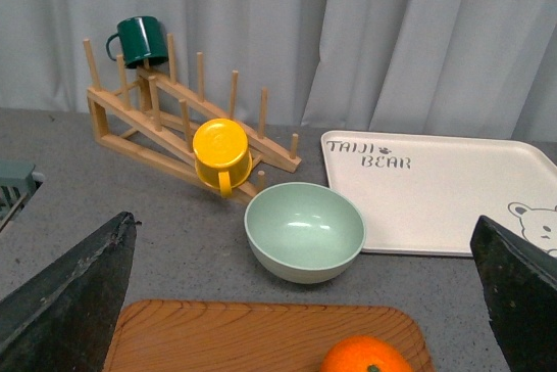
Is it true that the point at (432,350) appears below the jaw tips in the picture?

yes

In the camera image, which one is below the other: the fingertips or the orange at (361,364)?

the orange at (361,364)

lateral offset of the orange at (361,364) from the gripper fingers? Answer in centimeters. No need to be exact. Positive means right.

6

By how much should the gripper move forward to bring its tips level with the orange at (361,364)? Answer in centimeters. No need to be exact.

10

